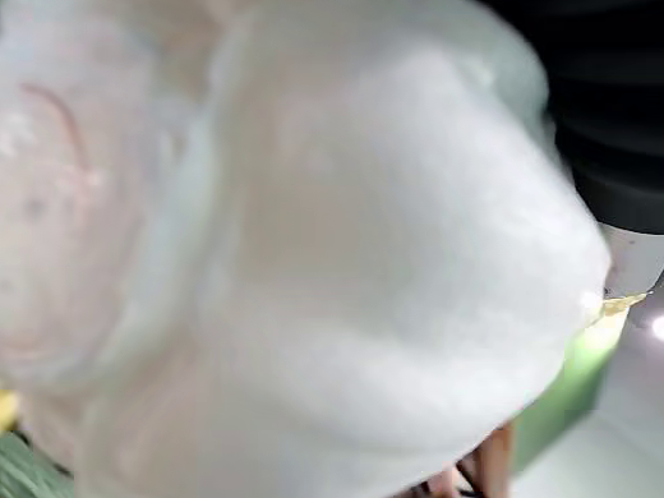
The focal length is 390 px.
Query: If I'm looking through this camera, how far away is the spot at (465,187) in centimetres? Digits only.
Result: 6.4
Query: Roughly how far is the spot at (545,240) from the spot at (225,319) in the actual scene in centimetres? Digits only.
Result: 6.4
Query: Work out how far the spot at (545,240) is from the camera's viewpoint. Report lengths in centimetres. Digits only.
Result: 6.8
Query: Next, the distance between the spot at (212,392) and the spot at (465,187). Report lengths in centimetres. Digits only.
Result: 6.7
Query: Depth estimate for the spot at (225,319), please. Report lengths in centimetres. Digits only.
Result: 8.0
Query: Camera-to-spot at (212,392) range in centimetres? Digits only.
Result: 8.6
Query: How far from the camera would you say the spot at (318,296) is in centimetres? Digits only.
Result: 7.0
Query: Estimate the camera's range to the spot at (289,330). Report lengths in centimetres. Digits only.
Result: 6.9
